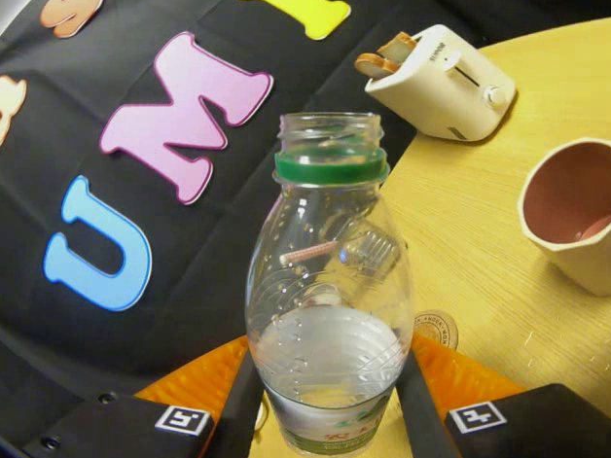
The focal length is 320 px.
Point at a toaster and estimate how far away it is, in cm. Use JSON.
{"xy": [443, 84], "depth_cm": 35.7}
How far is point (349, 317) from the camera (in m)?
0.091
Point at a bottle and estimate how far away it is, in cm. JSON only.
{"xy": [329, 280], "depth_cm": 9.0}
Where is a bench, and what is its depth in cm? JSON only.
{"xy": [579, 348], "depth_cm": 15.0}
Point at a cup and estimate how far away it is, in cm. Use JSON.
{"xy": [593, 217], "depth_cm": 18.4}
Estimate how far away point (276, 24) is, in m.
0.652
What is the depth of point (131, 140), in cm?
59.2
